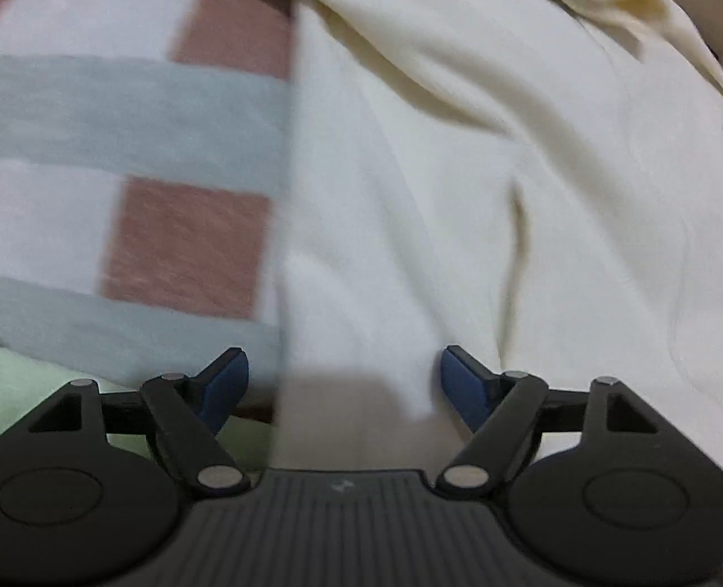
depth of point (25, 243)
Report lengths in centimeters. Close to 13.9 centimeters.
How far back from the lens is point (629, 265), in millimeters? It's roughly 211 millimeters from the lens.
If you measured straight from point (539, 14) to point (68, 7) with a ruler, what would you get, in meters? That's roughly 0.325 meters.
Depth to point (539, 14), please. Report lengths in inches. 9.6 inches or so.
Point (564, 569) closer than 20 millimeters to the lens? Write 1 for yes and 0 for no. 0
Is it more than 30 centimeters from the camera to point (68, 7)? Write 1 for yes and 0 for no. 0
